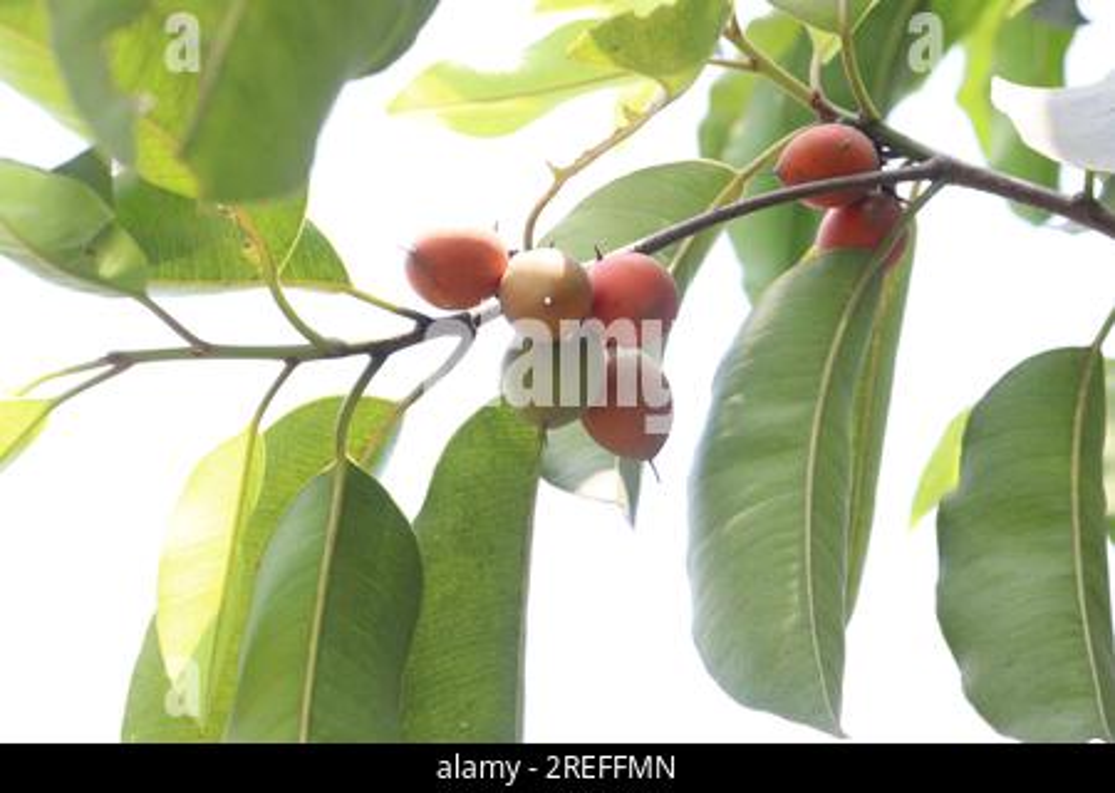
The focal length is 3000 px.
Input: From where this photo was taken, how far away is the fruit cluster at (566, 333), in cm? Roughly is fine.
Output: 67cm
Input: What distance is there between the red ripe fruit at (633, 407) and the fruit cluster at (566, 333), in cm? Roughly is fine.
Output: 2cm
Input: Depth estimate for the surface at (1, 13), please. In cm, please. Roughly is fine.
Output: 63cm
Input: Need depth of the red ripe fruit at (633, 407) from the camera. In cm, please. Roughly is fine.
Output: 67cm
